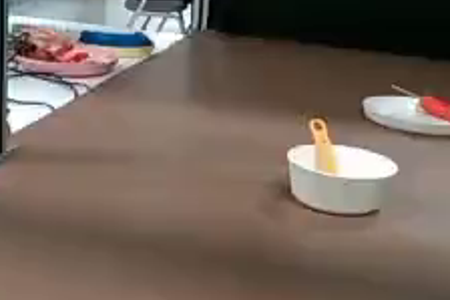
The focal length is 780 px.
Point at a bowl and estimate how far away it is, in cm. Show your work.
Position in the image: (352, 192)
Edges: (290, 180), (388, 180)
Span in the image = 388 − 290 = 98 px
Real span ≈ 10.3 cm
Distance = focal length × real span ÷ span in the image = 780 × 10.3 ÷ 98 = 82.0 cm
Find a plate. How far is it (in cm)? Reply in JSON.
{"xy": [400, 113], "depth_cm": 120.7}
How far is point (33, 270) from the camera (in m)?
0.650
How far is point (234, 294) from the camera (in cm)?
63.6
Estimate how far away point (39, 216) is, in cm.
76.0
